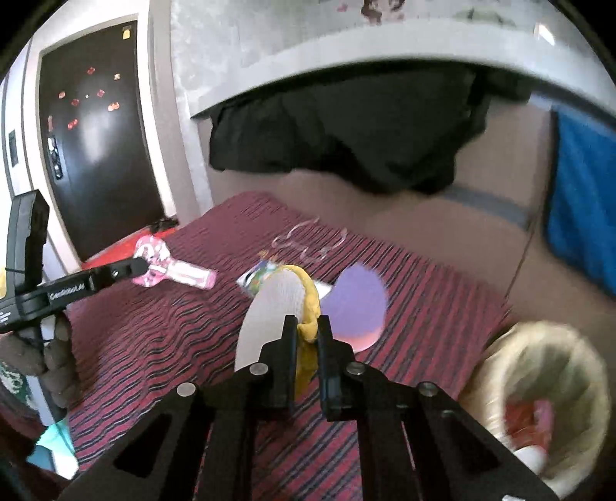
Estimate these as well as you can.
Query: Taking 0.12 meters as the threshold, is the spot at (432,306) beyond it from the camera?
Result: Yes.
Query: Give the range difference of the spot at (377,168) relative to the spot at (479,348).
Result: 0.078 meters.
Query: What's the 3D distance the spot at (490,292) to the spot at (377,168)?
Result: 0.228 meters.
Query: The spot at (144,247) — depth?
Result: 0.203 meters.
Query: which one is more distant the spot at (189,395) or the spot at (490,292)
Result: The spot at (490,292).
Query: Does the spot at (233,424) fall at a range of less than 0.09 meters from the camera?
Result: Yes.
Query: Estimate the real-world distance between the spot at (189,395) and the spot at (144,247).
Result: 0.205 meters.
